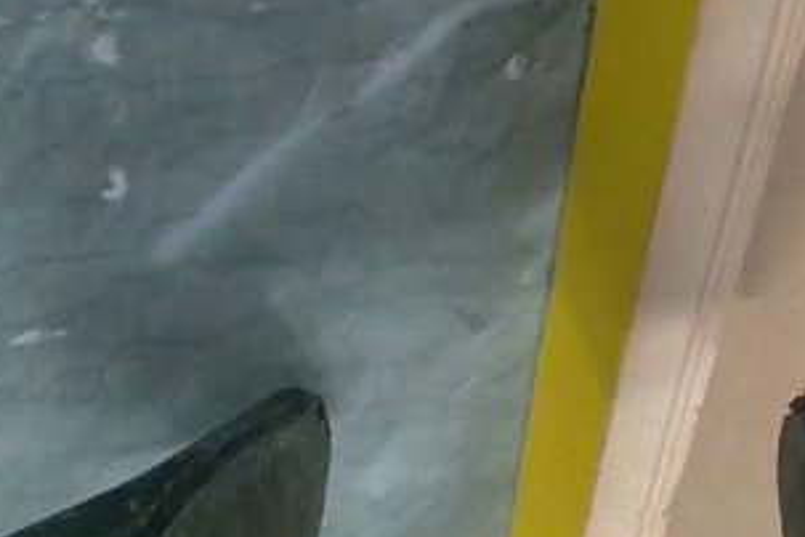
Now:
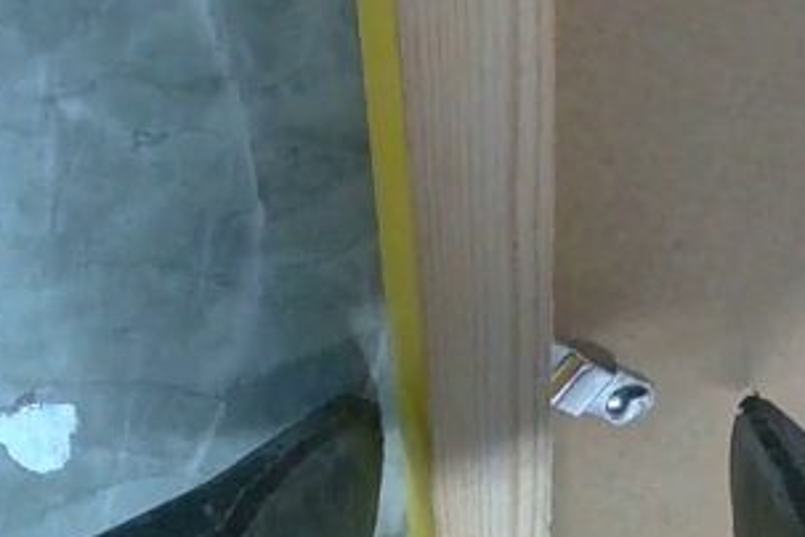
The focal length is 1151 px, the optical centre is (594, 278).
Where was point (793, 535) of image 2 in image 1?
on the gripper
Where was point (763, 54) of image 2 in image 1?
out of view
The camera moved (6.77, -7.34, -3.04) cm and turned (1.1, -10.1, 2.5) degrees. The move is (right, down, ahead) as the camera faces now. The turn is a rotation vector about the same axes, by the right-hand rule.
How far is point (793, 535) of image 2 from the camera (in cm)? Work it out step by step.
In image 1: it moves with the camera, so can't triangulate
Depth by eye ≈ 10.2 cm
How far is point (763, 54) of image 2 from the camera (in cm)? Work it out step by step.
In image 1: out of view, so can't triangulate
Depth by eye ≈ 13.8 cm
